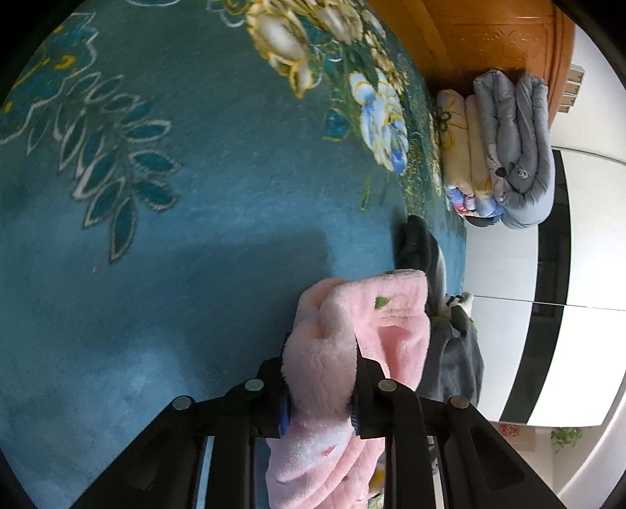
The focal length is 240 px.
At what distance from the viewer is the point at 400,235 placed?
1.158 ft

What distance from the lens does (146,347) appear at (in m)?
0.093

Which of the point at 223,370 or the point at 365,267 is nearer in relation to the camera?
the point at 223,370

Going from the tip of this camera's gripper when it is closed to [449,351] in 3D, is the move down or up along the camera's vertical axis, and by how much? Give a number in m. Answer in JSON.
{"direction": "down", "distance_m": 0.070}

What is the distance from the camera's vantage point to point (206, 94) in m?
0.104

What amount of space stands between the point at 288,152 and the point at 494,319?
65.48 inches

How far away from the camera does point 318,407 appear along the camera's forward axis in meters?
0.071

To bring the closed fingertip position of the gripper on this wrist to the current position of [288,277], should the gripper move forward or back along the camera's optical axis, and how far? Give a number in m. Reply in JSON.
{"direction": "forward", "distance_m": 0.042}

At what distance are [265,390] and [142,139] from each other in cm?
12.4

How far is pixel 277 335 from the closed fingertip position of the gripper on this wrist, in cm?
4.7

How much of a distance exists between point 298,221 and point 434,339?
0.243 meters

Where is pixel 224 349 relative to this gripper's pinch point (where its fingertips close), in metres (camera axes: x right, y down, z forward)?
(-0.054, 0.011, 0.002)

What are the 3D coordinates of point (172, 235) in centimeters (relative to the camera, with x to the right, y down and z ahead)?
(-7.1, -1.9, 10.4)

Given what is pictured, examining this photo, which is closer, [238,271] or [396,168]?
[238,271]

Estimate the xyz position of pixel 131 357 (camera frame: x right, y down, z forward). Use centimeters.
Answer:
(-8.9, 4.1, 8.6)

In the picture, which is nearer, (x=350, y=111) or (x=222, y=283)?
(x=222, y=283)

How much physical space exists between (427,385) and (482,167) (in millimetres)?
644

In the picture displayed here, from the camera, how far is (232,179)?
0.425 feet

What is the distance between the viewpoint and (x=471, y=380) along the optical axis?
270mm

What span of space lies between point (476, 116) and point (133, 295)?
0.874m

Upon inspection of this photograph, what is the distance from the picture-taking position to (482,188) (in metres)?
0.567

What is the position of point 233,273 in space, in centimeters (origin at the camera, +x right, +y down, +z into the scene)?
(-4.8, 0.0, 13.6)

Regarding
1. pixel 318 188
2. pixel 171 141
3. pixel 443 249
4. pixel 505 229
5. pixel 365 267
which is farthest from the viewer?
pixel 505 229

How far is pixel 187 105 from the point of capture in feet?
0.317

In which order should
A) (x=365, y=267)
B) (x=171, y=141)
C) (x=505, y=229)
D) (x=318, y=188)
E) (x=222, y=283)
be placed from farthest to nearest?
(x=505, y=229), (x=365, y=267), (x=318, y=188), (x=222, y=283), (x=171, y=141)

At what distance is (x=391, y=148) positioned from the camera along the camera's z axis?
0.322 meters

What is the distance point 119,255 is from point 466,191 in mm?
840
